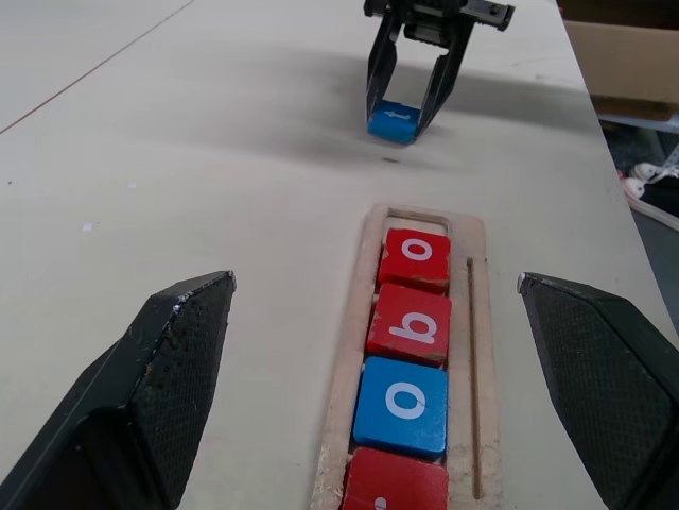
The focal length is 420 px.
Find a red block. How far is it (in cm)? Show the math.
Location: (395, 486)
Edges: (346, 478), (448, 478)
Apparent size = 448 - 346 = 102 px
True size ≈ 3.2 cm
Depth = focal length * true size / apparent size = 420 * 3.2 / 102 = 13.2 cm
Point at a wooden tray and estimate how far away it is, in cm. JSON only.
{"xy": [350, 352], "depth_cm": 16.4}
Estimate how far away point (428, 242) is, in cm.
19.7
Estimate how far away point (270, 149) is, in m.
0.259
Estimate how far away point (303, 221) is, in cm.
21.8
